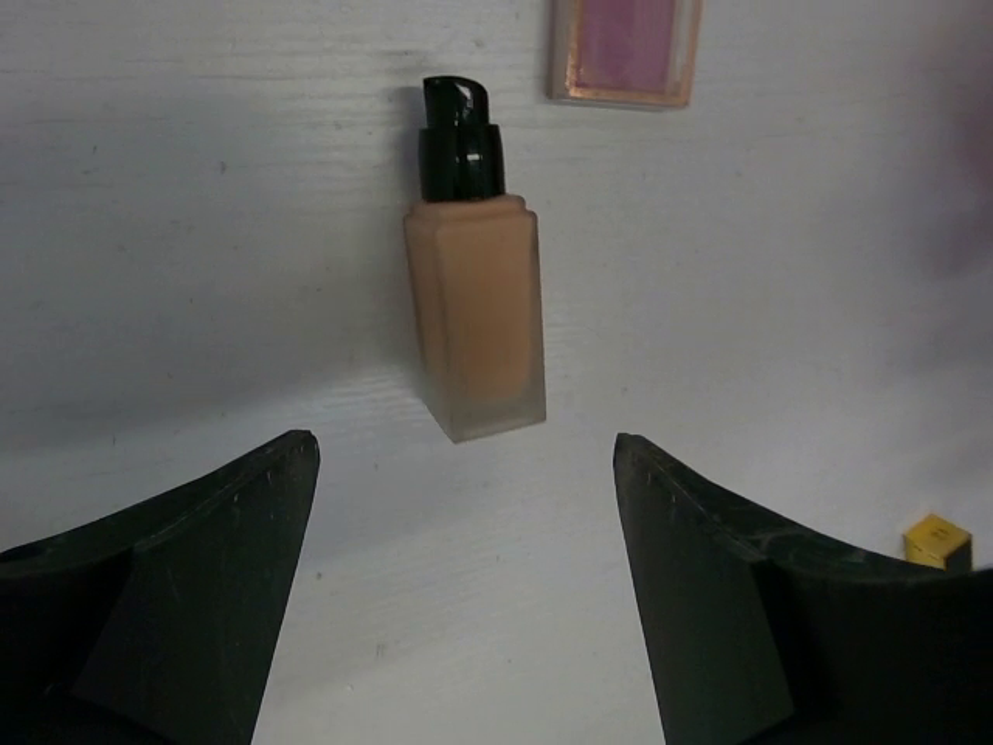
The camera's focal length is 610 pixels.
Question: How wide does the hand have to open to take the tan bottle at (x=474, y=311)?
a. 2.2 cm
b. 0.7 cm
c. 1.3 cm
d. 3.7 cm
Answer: d. 3.7 cm

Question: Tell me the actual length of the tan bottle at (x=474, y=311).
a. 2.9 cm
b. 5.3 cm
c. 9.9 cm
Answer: c. 9.9 cm

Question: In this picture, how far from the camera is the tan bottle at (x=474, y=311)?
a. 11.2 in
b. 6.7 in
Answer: b. 6.7 in

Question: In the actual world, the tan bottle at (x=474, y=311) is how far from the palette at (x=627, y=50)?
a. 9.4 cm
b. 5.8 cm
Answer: a. 9.4 cm

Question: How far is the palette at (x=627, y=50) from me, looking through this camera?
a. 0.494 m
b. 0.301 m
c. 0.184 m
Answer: c. 0.184 m

